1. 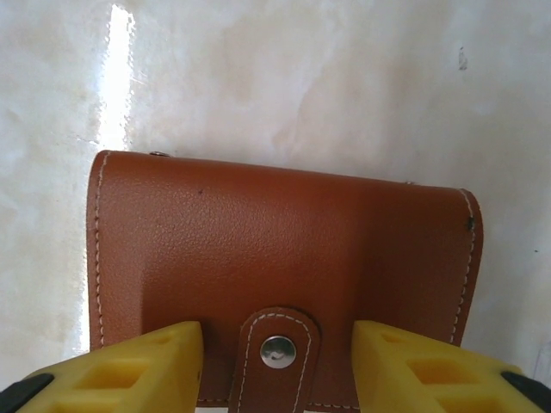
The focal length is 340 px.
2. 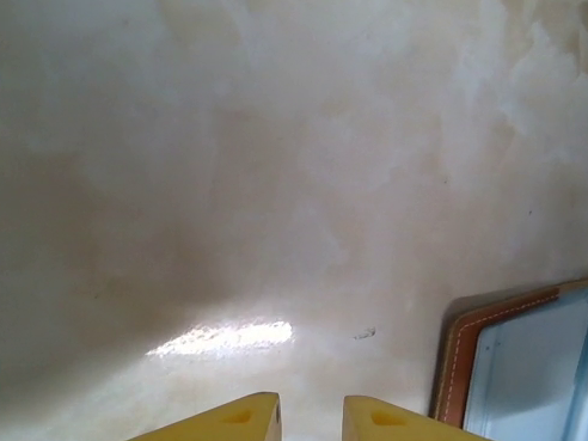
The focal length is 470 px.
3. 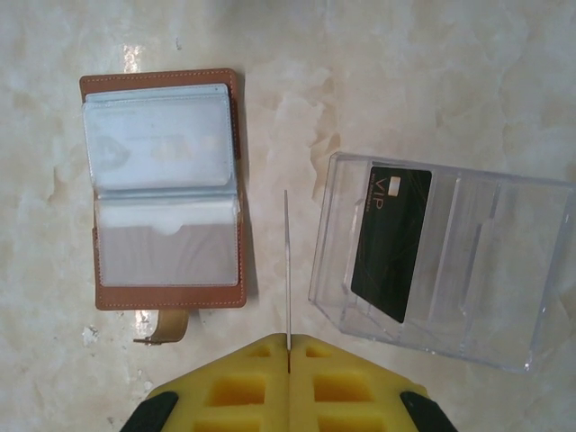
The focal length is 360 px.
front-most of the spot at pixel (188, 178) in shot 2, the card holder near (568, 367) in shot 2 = The spot at pixel (188, 178) in shot 2.
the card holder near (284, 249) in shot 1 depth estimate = 8.9 cm.
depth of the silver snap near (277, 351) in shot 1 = 9.0 cm.
